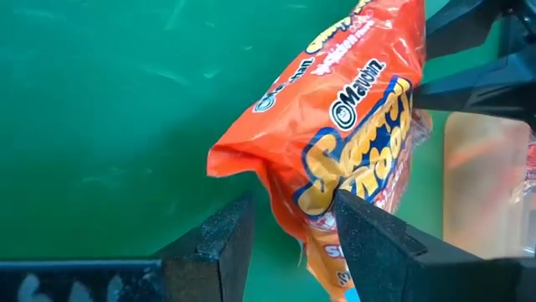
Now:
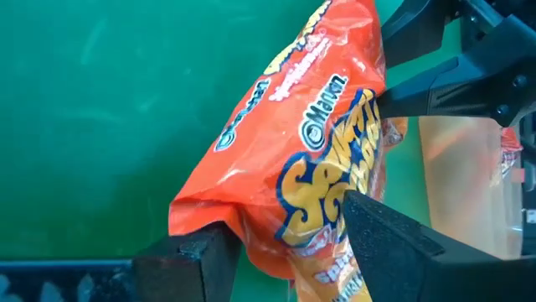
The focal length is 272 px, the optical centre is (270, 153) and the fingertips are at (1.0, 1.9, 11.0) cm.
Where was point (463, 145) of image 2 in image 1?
[487, 158]
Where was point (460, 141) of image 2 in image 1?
[484, 154]
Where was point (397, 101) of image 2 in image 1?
[435, 95]
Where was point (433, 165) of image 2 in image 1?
[453, 174]
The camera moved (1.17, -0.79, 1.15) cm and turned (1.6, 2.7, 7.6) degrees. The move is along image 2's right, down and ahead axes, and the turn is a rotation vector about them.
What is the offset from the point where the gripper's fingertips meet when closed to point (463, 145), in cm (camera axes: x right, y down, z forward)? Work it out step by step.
Same point in image 1: (487, 158)
Lens distortion: small
With the camera's turn undone = (487, 158) rotated by (-1.6, -2.7, -7.6) degrees = (466, 138)
Parallax in y = 138 - 145 = -7 px, too small to triangulate
Depth ≈ 26.1 cm
Right of the camera ≈ 18.8 cm
Down from the camera ≈ -0.8 cm
Offset = (right, down, depth) - fingertips = (18.8, -0.8, 26.1) - (1.0, 1.9, 11.0) = (17.8, -2.7, 15.1) cm
Would closing now pinch that exact spot? no
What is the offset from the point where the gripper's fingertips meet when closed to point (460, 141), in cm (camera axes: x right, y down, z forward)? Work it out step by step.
Same point in image 1: (484, 154)
Lens distortion: small
With the camera's turn undone = (484, 154) rotated by (-1.6, -2.7, -7.6) degrees = (463, 135)
Parallax in y = 135 - 141 = -6 px, too small to triangulate
Depth ≈ 26.2 cm
Right of the camera ≈ 18.5 cm
Down from the camera ≈ -1.2 cm
Offset = (right, down, depth) - fingertips = (18.5, -1.2, 26.2) - (1.0, 1.9, 11.0) = (17.5, -3.1, 15.2) cm
Would closing now pinch that exact spot? no
